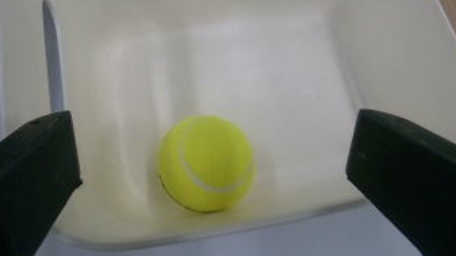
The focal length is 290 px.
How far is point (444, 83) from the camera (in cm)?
20.2
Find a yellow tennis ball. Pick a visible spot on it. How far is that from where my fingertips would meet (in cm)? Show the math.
Where the fingertips would meet: at (214, 151), depth ≈ 11.2 cm
Yellow tennis ball: at (206, 163), depth ≈ 20.3 cm
Forward = object depth - fingertip depth = 20.3 - 11.2 = 9.1 cm
Right of the fingertips ≈ 0.2 cm
Down from the fingertips ≈ 1.5 cm
Distance = sqrt(forward^2 + right^2 + down^2) = sqrt(9.1^2 + 0.2^2 + 1.5^2) = 9.2 cm
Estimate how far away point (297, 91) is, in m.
0.27
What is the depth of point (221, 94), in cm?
26.2
